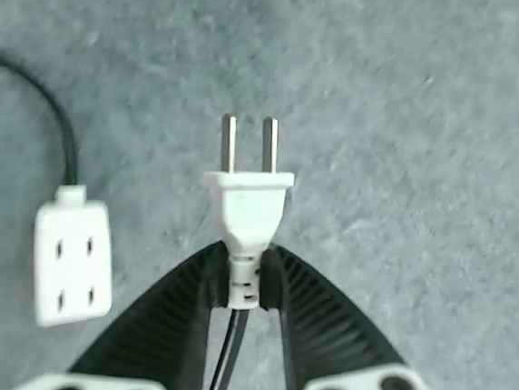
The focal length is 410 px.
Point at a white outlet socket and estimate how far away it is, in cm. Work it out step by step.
Location: (73, 264)
Edge pixels: (70, 186), (74, 321)
Span in pixels = √((74 − 70)² + (321 − 186)²) = 135 px
Real span ≈ 6.4 cm
Depth = focal length × real span / span in pixels = 410 × 6.4 / 135 = 19.4 cm
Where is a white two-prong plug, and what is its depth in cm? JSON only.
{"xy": [246, 196], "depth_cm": 12.6}
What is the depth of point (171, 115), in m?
0.227
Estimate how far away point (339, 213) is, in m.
0.264
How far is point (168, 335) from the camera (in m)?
0.091
